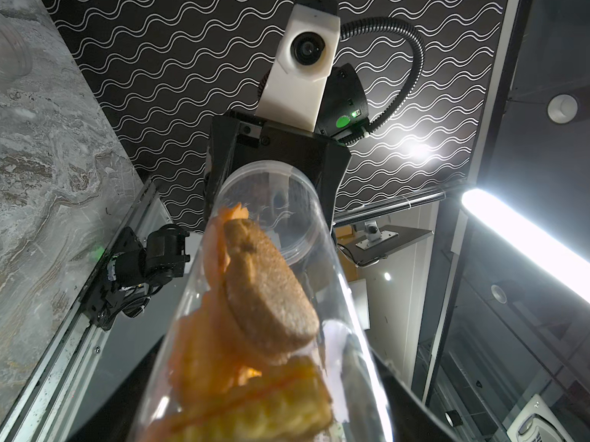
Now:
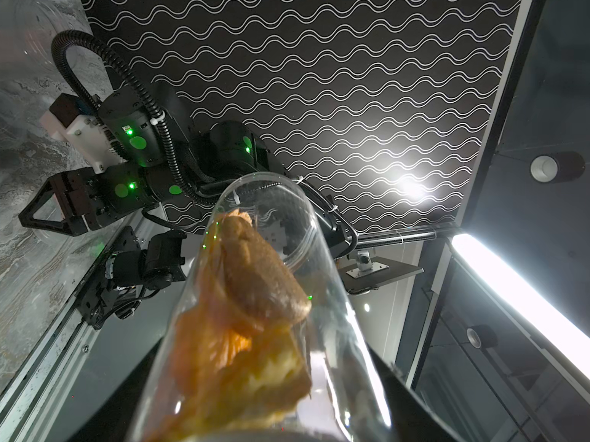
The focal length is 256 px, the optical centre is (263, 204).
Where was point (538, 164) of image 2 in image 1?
[555, 105]
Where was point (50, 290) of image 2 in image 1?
[52, 298]
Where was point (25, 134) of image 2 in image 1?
[1, 149]
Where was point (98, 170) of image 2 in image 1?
moved
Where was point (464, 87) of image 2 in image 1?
[461, 31]
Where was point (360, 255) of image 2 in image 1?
[368, 225]
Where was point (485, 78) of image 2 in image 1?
[483, 17]
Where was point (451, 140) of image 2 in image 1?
[452, 92]
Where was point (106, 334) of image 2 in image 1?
[116, 333]
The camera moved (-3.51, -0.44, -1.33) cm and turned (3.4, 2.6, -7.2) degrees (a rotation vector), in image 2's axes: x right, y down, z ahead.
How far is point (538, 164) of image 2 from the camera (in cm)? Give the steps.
Match in image 1: (555, 105)
Lens distortion: small, but non-square pixels can throw off triangulation
Estimated depth ~ 143.6 cm
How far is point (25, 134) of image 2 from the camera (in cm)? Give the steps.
Match in image 1: (1, 149)
Lens distortion: small
With the camera's turn undone = (1, 149) rotated by (-3.4, -2.6, 7.2) degrees = (-11, 128)
Disparity in x = -11 - 25 = -36 px
Pixels from centre = -11 - 263 = -274 px
Depth = (focal length * move right - pixels from centre * move ahead) / disparity = (256 * (-3.51) - (-274) * (-1.33)) / (-36) = (-898.56 - 364.42) / (-36) = -1262.98 / (-36) = 35.1 cm
